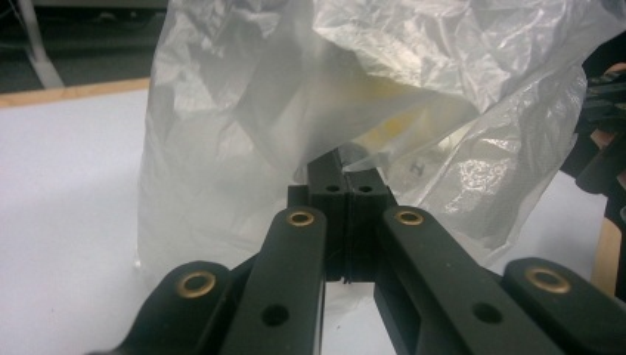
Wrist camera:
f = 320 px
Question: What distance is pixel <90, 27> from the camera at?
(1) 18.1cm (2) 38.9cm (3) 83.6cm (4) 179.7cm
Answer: 4

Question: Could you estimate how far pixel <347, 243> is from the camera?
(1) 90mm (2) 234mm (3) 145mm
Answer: 1

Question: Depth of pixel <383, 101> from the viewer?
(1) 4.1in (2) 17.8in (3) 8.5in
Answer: 1

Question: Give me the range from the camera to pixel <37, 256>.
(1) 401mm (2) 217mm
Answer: 2

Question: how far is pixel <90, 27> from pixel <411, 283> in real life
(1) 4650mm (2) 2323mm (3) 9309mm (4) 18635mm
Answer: 2

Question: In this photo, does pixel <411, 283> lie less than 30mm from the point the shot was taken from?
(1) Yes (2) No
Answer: 2

